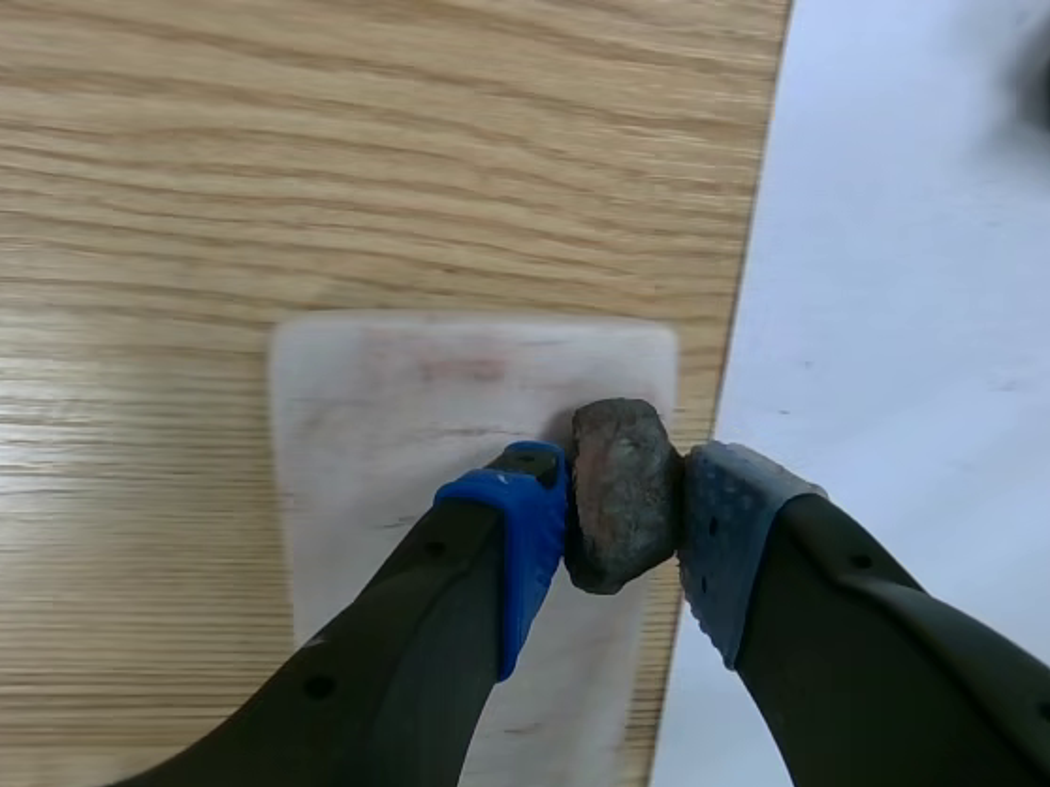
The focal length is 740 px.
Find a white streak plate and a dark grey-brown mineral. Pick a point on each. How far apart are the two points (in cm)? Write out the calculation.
White streak plate: pixel (405, 435), depth ~ 11.8 cm
Dark grey-brown mineral: pixel (623, 496), depth ~ 13.2 cm
Gap in the image plane ~ 3.8 cm
Depth gap = 13.2 - 11.8 = 1.4 cm
Distance = sqrt(gap in the image plane**2 + depth gap**2) = sqrt(3.8**2 + 1.4**2) = 4.0 cm
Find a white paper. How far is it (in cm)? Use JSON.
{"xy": [930, 375], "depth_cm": 13.1}
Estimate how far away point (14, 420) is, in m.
0.119
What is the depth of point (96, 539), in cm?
13.0
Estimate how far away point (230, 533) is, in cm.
13.2
